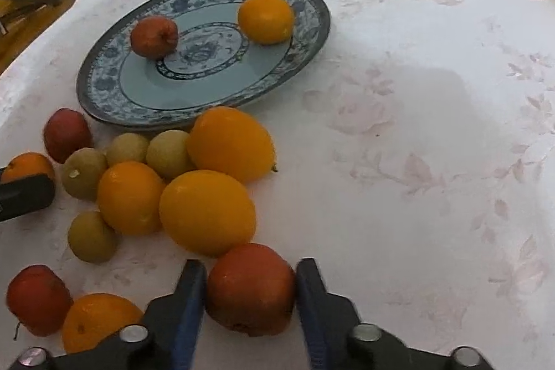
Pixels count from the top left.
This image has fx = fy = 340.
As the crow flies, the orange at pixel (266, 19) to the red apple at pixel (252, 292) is 155 mm.
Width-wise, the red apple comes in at 29 mm.
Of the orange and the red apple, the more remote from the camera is the orange.
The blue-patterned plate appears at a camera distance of 202 mm.
